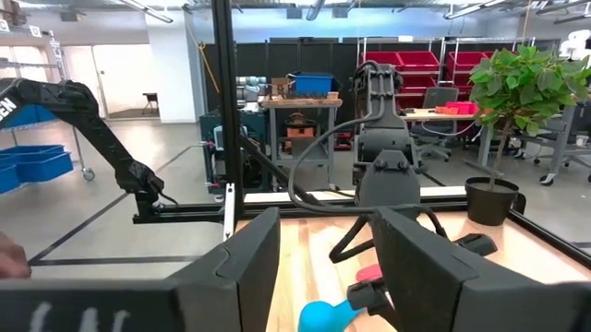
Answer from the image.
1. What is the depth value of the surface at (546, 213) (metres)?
2.528
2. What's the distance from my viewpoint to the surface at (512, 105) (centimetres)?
62.0
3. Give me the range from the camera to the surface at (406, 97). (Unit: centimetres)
414.6
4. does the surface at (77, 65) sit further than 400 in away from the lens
Nope.
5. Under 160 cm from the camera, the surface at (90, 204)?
Nope.
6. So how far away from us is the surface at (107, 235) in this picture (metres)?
2.425
